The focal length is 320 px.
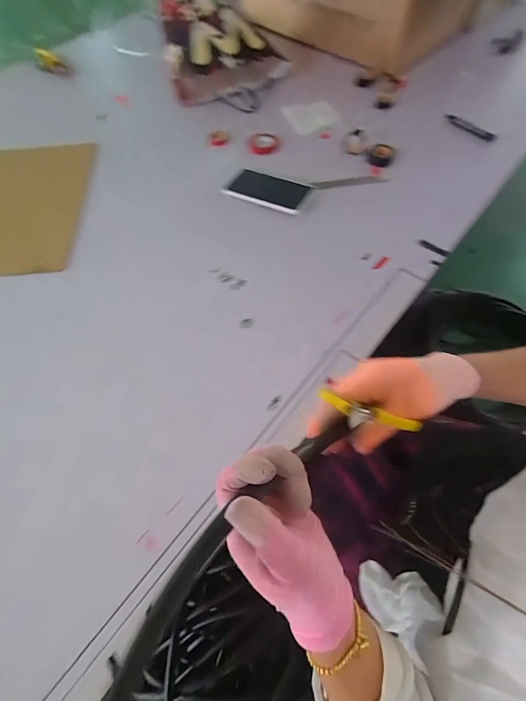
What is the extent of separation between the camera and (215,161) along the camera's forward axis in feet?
2.50

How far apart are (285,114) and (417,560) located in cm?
92.3

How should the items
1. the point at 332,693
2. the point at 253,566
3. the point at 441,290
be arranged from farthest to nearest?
the point at 441,290
the point at 332,693
the point at 253,566

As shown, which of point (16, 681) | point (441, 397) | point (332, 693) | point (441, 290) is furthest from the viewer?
point (441, 290)

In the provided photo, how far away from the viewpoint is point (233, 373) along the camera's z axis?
0.58m

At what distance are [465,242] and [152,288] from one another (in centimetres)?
178.4

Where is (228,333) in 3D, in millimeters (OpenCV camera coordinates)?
(-60, -30, 563)

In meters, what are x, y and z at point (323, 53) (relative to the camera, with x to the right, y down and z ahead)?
(0.191, -0.936, 1.016)

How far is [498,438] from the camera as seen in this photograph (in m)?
0.45

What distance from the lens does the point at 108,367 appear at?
0.54 m

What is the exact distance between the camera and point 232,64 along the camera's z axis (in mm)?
775

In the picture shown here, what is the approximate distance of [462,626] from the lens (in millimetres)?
267

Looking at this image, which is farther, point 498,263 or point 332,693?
point 498,263

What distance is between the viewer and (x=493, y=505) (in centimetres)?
31.5

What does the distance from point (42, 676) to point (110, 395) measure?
0.61 metres

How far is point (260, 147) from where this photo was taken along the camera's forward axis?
702mm

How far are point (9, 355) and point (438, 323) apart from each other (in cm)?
135.7

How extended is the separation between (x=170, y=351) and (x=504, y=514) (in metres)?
0.49

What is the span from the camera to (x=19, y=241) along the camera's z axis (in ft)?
2.61

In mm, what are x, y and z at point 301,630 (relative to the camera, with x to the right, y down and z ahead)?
(26, 192, 220)

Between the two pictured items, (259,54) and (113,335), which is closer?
(113,335)

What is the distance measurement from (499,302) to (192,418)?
4.363 ft

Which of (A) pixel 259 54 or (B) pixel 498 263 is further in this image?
(B) pixel 498 263
